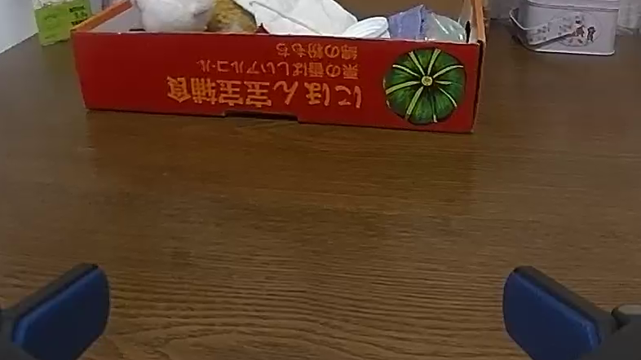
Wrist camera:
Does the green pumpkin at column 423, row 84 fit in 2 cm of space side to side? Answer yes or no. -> No.
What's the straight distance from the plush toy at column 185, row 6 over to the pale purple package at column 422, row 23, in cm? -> They're about 19.3 cm apart.
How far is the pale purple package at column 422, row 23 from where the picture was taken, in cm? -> Somewhere near 49.2 cm.
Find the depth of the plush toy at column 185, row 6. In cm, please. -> Close to 45.1 cm.
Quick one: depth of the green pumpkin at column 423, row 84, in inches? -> About 16.7 in from the camera.
